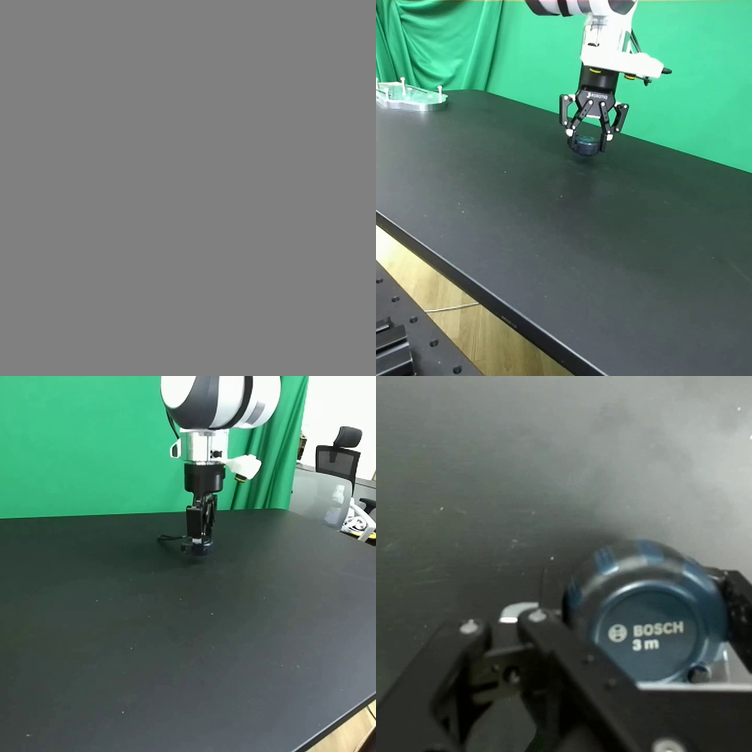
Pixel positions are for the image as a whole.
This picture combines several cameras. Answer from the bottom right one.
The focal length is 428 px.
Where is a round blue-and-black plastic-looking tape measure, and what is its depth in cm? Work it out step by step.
Position in the image: (646, 614)
Edge pixels: (590, 558), (712, 662)
Span in the image = sqrt((712 - 590)^2 + (662 - 558)^2) = 160 px
Actual span: about 5.7 cm
Distance = focal length * actual span / span in the image = 428 * 5.7 / 160 = 15.2 cm
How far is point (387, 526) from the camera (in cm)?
19.2
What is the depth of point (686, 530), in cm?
19.5
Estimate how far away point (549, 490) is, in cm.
19.0
